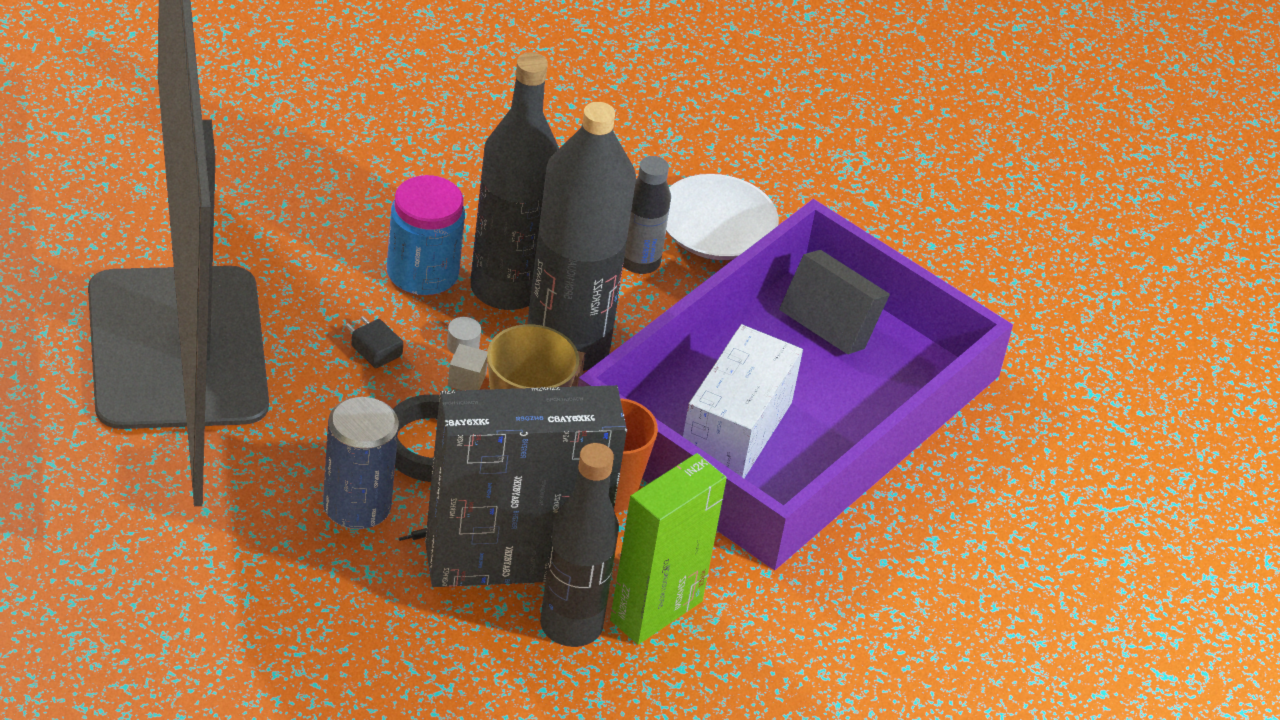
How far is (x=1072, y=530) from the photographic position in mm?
3240

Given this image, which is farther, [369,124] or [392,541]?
[369,124]

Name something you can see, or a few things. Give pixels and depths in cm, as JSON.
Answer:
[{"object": "monitor", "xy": [148, 295], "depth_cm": 331.2}, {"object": "bottle", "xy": [513, 193], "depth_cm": 325.7}]

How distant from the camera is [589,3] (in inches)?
147.24

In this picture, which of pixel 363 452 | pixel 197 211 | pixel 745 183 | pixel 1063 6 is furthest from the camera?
pixel 1063 6

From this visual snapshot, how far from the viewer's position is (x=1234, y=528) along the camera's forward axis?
326.7 centimetres

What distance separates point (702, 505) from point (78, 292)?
0.735m

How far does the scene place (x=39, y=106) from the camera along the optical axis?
11.516 ft

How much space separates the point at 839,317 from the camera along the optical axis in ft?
11.003

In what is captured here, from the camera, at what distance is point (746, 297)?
340.0 cm

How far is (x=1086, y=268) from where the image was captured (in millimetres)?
3516

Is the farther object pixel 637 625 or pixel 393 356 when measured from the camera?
pixel 393 356

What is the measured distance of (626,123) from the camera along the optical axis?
3599 millimetres

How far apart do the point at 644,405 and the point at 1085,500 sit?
45.2 cm

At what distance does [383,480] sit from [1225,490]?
861 millimetres

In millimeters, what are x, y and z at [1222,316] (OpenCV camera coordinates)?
(622, -46, 3486)

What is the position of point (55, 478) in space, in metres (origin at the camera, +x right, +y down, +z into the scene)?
(-0.561, 0.114, 3.137)

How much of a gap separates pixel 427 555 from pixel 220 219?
1.665ft
